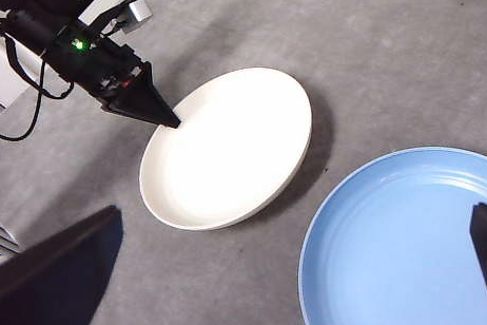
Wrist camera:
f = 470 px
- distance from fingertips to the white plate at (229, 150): 0.39 m
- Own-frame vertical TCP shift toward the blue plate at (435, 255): Down
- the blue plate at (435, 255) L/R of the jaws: Right
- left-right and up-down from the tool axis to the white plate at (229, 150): 0.07 m left, 0.16 m down
